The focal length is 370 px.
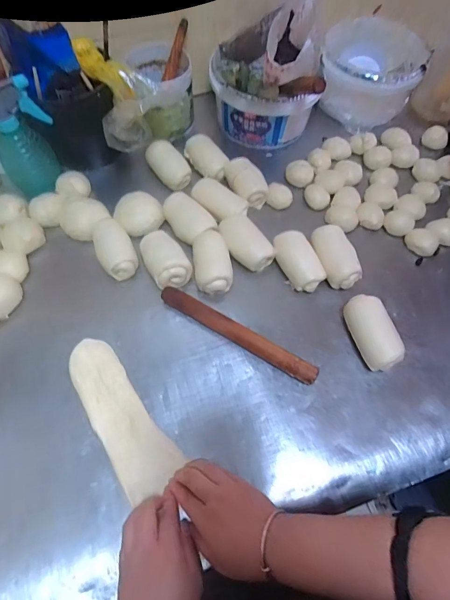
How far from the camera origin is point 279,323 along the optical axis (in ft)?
1.807

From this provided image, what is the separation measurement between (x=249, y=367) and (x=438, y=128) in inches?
23.57

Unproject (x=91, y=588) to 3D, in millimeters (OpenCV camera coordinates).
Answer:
(-143, 310, 402)

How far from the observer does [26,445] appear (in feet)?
1.501

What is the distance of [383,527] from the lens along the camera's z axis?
316 millimetres

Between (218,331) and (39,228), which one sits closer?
(218,331)

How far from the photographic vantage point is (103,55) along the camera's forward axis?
0.616m

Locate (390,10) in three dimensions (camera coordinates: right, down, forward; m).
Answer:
(0.332, -0.579, 0.747)

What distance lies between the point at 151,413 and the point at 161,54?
0.643 meters

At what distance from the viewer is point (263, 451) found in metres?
0.471

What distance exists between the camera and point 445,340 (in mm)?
543

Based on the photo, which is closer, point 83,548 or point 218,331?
point 83,548

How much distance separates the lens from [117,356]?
1.689 feet

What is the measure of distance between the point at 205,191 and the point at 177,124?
6.54 inches

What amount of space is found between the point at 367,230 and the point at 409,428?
0.322 metres

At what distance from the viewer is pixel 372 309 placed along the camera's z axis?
52.5 centimetres

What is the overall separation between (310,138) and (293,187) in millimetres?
145

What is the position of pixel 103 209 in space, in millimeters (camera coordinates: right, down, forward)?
(-196, -146, 604)

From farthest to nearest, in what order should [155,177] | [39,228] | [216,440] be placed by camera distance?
[155,177]
[39,228]
[216,440]

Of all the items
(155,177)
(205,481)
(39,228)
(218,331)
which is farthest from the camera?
(155,177)

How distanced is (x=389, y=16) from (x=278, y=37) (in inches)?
13.96

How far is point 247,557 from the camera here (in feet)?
1.166

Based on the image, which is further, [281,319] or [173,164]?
[173,164]
